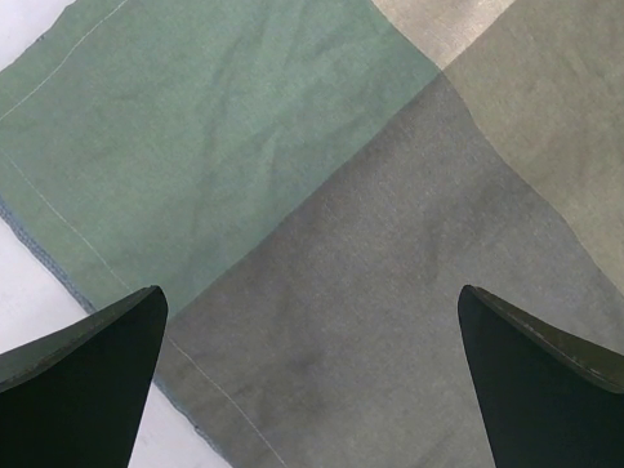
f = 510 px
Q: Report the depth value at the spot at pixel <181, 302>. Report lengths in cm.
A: 27cm from the camera.
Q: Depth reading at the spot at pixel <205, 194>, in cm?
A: I'd estimate 26cm.
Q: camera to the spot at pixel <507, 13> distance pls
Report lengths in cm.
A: About 24cm.
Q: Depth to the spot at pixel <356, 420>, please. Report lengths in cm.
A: Estimated at 26cm.
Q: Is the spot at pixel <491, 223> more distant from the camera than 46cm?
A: No.
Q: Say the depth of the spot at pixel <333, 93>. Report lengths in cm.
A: Roughly 26cm from the viewpoint.
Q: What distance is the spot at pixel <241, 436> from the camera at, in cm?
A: It's 27cm away.
